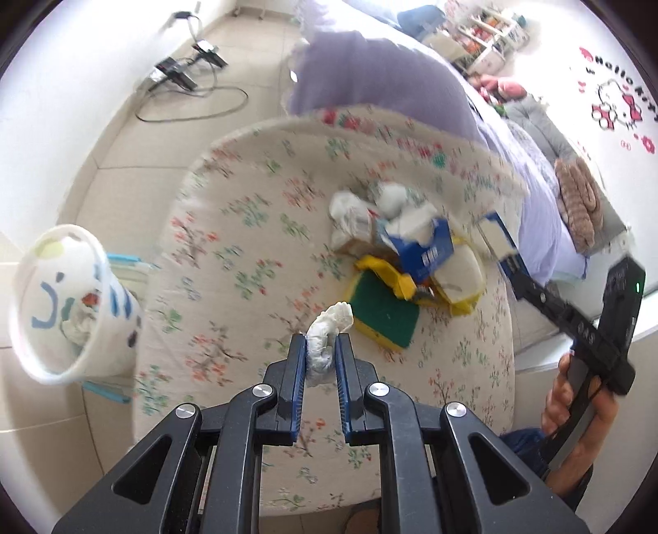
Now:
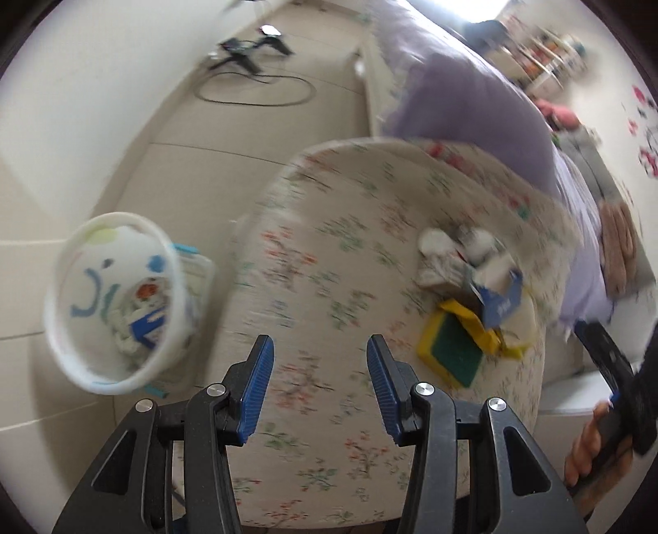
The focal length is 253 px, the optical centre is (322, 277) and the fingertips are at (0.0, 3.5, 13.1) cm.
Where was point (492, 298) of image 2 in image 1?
[409, 247]
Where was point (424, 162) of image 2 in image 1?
[319, 131]
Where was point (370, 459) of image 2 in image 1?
[306, 435]
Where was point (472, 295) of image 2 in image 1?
[383, 246]
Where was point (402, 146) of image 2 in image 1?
[297, 121]
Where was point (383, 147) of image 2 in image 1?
[280, 126]
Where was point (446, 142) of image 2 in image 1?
[339, 108]
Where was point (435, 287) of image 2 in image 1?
[347, 247]
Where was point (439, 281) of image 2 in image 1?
[347, 239]
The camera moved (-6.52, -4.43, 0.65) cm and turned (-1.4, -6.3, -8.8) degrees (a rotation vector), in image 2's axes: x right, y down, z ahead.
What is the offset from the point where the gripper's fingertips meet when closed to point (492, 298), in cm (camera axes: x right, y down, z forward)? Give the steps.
Match in image 1: (409, 247)
Lens distortion: too large to triangulate
Estimated depth ≈ 23.0 cm
Right of the camera ≈ 18.6 cm
Down from the camera ≈ 2.3 cm
From the fingertips = (right, down, depth) − fingertips = (18.6, 2.3, 23.0) − (0.0, 3.5, 13.1) = (18.6, -1.2, 9.9) cm
Is that point where the fingertips would close? no
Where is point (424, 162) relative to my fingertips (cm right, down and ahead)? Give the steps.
Match in image 1: (319, 131)
Lens distortion: too large to triangulate
Estimated depth ≈ 25.2 cm
Right of the camera ≈ 11.7 cm
Down from the camera ≈ -13.2 cm
From the fingertips = (right, down, depth) − fingertips = (11.7, -13.2, 25.2) − (0.0, 3.5, 13.1) = (11.7, -16.7, 12.1) cm
Is that point where the fingertips would close? no
